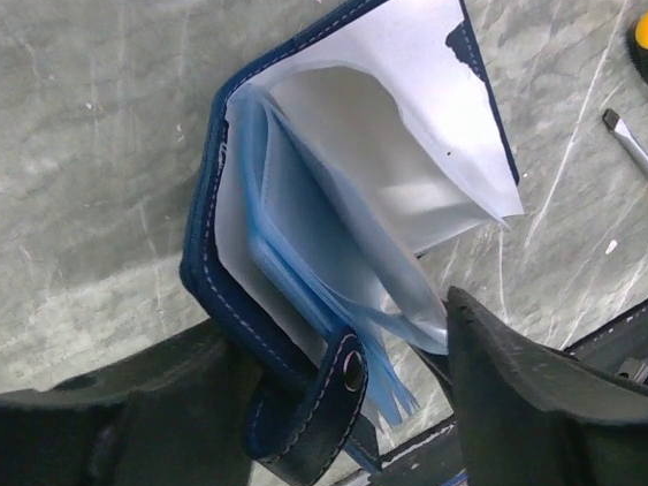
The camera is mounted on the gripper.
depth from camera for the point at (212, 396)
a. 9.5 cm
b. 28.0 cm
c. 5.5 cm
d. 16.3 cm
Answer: a
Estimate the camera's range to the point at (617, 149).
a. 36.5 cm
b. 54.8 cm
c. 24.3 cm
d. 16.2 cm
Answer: c
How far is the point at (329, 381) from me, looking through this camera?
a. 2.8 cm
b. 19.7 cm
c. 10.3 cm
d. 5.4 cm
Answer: c
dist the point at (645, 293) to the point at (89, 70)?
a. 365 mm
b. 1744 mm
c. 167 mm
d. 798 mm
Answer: a
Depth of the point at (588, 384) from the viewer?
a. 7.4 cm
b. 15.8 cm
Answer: a
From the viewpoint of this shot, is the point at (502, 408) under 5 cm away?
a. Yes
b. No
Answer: b
